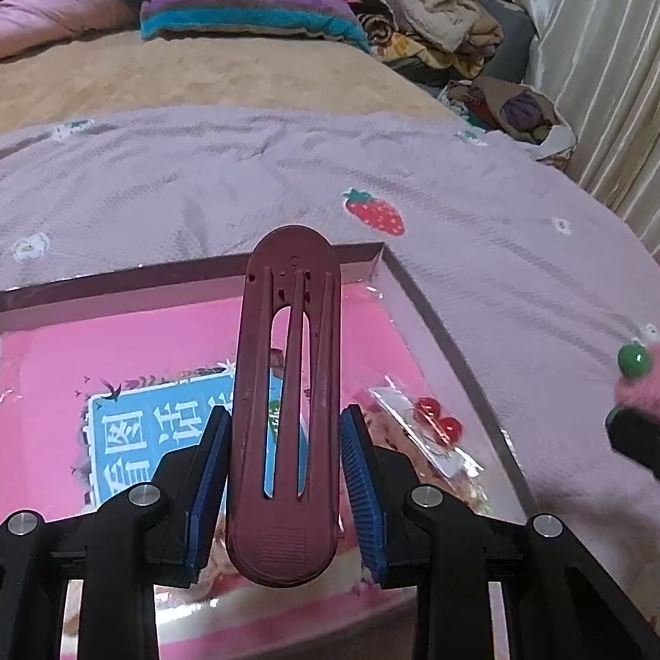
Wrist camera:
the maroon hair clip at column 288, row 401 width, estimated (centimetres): 3
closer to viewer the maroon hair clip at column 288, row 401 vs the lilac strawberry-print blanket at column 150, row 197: maroon hair clip
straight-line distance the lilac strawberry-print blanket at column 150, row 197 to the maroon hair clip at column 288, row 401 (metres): 0.29
